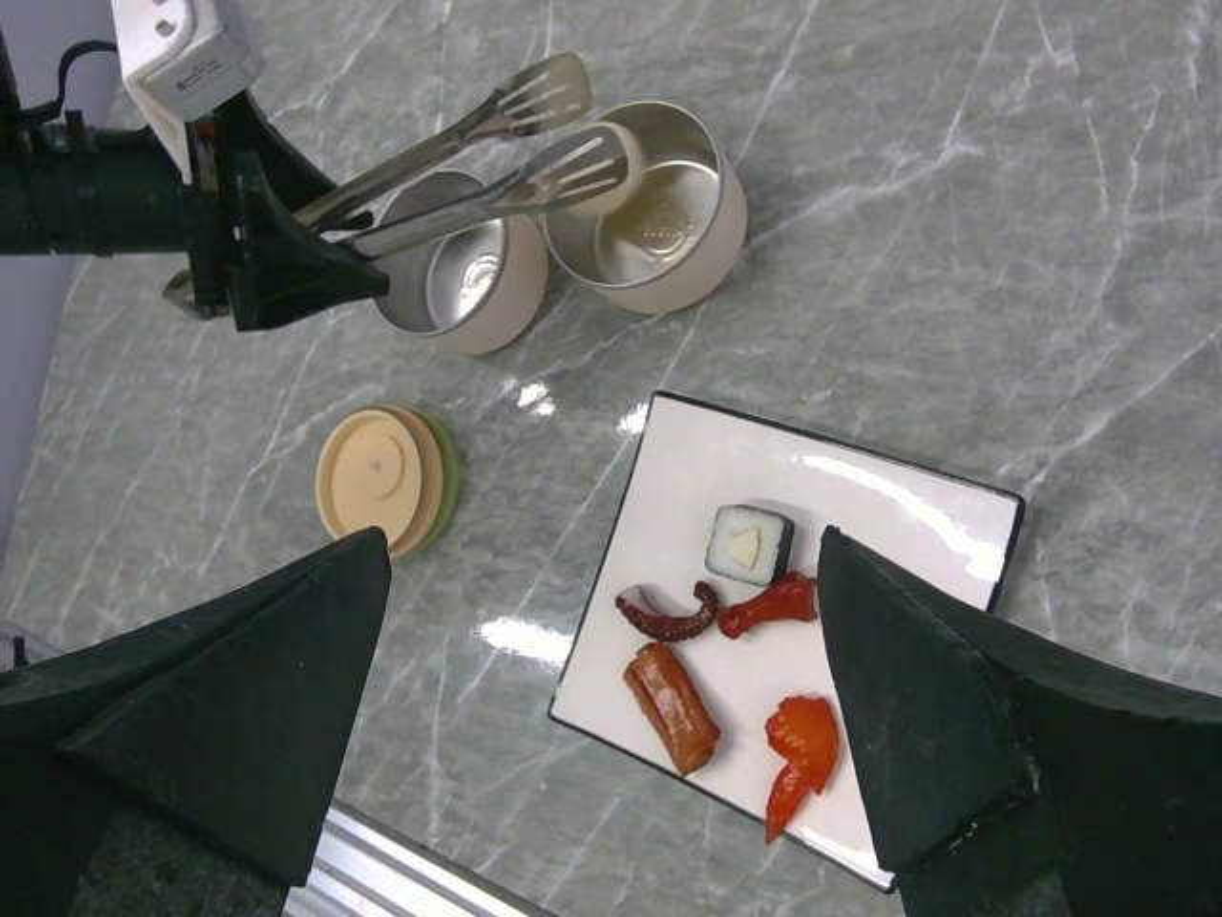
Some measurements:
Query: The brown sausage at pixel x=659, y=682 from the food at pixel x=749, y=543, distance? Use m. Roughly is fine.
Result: Looks like 0.10 meters.
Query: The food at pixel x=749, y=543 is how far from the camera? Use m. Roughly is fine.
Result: The food at pixel x=749, y=543 sits about 0.42 meters away.
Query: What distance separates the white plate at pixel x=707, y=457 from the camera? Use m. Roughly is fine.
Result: 0.45 meters from the camera.
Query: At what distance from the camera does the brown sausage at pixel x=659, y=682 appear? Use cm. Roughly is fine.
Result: Its depth is about 44 centimeters.
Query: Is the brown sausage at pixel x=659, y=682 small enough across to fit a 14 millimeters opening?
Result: No.
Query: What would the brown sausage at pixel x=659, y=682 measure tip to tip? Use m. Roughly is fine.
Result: It's 0.07 meters long.
